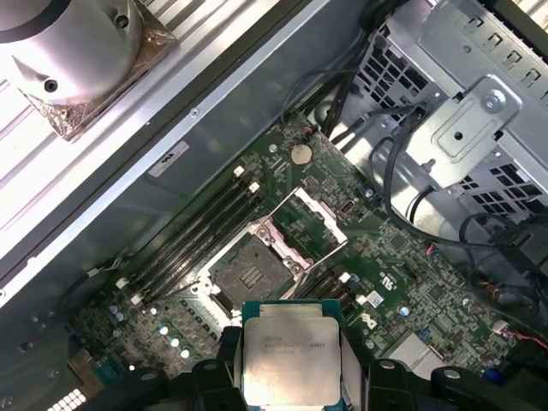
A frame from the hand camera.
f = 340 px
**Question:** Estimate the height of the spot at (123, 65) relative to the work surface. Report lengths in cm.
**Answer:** 1.8 centimeters

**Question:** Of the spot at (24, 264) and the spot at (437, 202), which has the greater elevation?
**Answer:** the spot at (24, 264)

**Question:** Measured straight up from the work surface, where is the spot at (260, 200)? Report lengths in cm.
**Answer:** 2.4 centimeters

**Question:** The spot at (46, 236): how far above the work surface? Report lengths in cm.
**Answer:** 16.6 centimeters

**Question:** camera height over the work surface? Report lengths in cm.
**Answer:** 33.8 centimeters

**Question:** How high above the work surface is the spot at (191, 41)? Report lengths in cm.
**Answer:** 0.0 centimeters

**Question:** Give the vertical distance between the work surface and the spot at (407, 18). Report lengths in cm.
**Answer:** 9.6 centimeters

